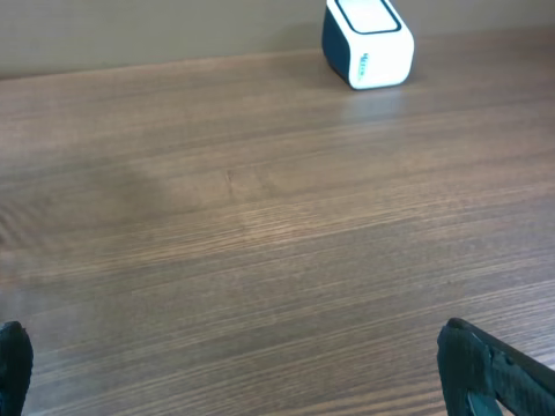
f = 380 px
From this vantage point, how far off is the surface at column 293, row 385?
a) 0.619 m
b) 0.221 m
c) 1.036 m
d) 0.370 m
b
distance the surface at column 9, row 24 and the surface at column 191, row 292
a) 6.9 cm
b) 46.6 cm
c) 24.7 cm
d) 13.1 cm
b
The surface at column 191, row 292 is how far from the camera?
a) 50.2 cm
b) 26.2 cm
b
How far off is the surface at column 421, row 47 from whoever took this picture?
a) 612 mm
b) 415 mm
a
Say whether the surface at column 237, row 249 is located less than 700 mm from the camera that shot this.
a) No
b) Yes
b
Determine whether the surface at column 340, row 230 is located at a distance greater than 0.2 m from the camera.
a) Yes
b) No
a
